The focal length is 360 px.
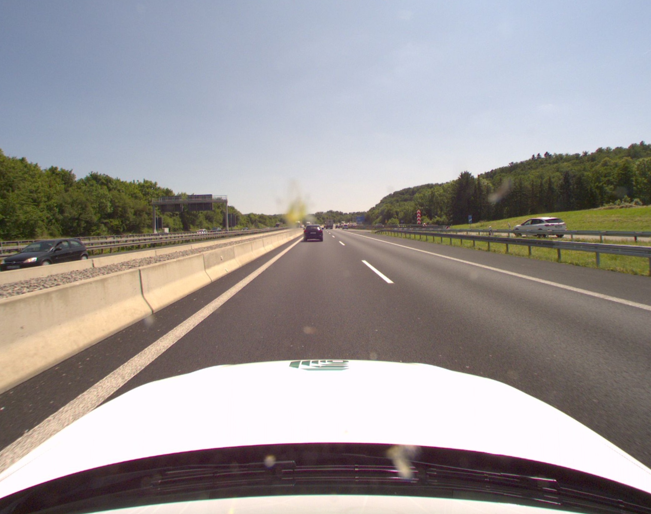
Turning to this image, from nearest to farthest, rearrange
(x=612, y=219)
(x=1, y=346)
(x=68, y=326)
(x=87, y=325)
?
(x=1, y=346) < (x=68, y=326) < (x=87, y=325) < (x=612, y=219)

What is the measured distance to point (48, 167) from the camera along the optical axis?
58.9 metres

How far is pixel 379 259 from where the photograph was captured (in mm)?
15601

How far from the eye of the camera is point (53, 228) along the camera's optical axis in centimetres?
5320

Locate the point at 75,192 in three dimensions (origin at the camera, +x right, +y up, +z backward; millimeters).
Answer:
(-41969, 10663, -58807)

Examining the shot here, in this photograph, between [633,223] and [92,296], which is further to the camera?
[633,223]

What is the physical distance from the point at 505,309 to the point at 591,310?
1.32 m

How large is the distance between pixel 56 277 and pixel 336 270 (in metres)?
7.56

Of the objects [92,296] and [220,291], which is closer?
[92,296]

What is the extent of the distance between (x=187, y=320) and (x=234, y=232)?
75270 millimetres

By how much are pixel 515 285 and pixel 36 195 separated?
63.6m

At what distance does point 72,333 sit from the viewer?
14.8ft

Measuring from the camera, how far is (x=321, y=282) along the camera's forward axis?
9783mm

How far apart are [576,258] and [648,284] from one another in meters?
6.33

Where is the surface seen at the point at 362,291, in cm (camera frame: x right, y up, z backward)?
(84, -74, -840)

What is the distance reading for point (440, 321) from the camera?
584 cm

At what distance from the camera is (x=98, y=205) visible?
2500 inches

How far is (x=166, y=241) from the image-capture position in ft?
142

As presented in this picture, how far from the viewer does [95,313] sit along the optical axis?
5.05m

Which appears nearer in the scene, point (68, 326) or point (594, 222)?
point (68, 326)

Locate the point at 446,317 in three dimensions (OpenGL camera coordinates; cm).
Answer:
(192, -93, -595)

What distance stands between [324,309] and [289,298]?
3.83 ft

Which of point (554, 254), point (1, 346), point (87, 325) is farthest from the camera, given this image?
point (554, 254)
